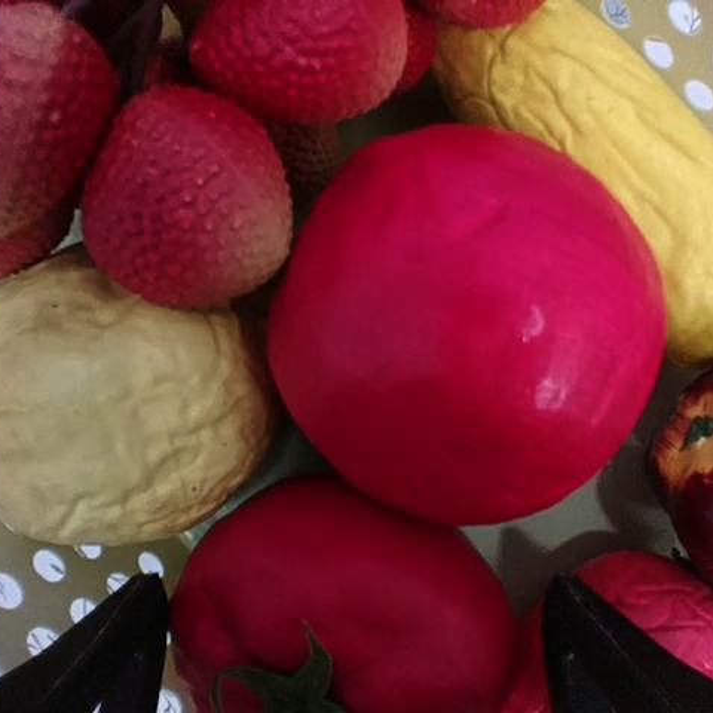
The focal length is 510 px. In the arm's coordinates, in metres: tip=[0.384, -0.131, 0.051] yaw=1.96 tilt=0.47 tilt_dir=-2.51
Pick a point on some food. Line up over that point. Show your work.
Food: at (403, 602)
Spot straight below the gripper: (354, 605)
Error right in the picture ≈ 0.010 m
Error up in the picture ≈ 0.007 m
Picture right, in the arm's axes = (cos(yaw), sin(yaw)) = (cos(1.96), sin(1.96)) = (-0.379, 0.925)
Picture up, in the arm's axes = (-sin(yaw), cos(yaw)) = (-0.925, -0.379)
Move = error right * picture right + error up * picture up = 0.010 * (-0.379, 0.925) + 0.007 * (-0.925, -0.379) = (-0.010, 0.007) m
Goal = tip + move = (0.384, -0.131) + (-0.010, 0.007) = (0.374, -0.124) m
Distance to move = sqrt((-0.010)^2 + 0.007^2) = 0.012 m
Lined up before moving (within 0.02 m)? 0.012 < 0.02, so yes
